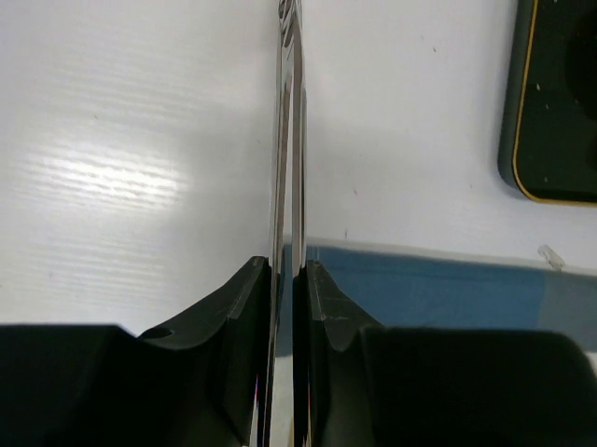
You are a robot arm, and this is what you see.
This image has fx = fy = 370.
**Question:** Verify: the spot at <89, 283> has smaller depth from the camera than the spot at <204, 361>. (Y/N)
**Answer:** N

**Question:** Between the spot at <270, 219> and the spot at <576, 201>, which is at greater depth?
**Answer:** spot at <576, 201>

**Question:** Estimate how far from the lens the spot at <370, 298> is. (Unit: inches) Number only.
**Answer:** 9.2

**Question:** Camera-to-spot at <440, 120> range (inches)? Number only.
**Answer:** 9.7

**Question:** camera to the spot at <62, 100> distance pls
(Unit: inches) Number only.
**Answer:** 7.5

**Question:** I'm wondering how far the spot at <270, 219> is from the spot at <62, 100>. (Unit: inches) Number only.
**Answer:** 5.0

